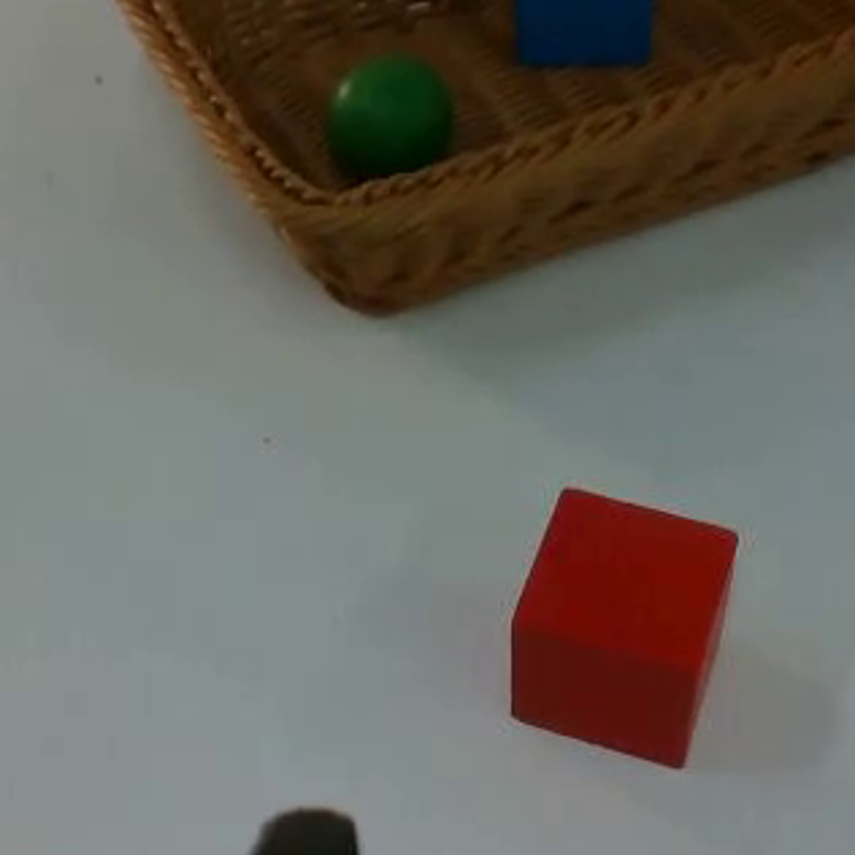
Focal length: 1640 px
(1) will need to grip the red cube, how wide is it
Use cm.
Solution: 5.1 cm.
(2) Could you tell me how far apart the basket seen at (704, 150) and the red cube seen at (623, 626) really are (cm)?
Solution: 21.1 cm.
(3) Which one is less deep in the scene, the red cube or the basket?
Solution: The red cube.
